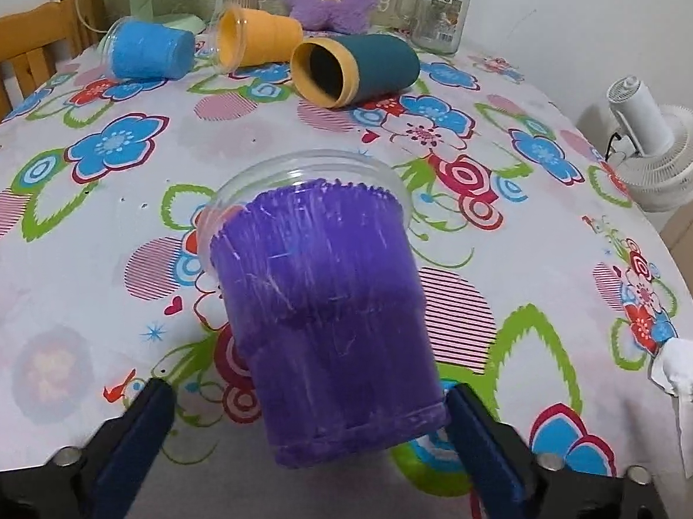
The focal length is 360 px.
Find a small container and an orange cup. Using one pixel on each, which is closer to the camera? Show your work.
Small container: pixel (302, 240), depth: about 8.8 cm
Orange cup: pixel (249, 36), depth: about 27.4 cm
Comparison: 8.8 < 27.4
Closer to the camera: small container
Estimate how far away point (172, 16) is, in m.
0.440
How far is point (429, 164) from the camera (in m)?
0.230
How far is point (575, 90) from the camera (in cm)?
54.3
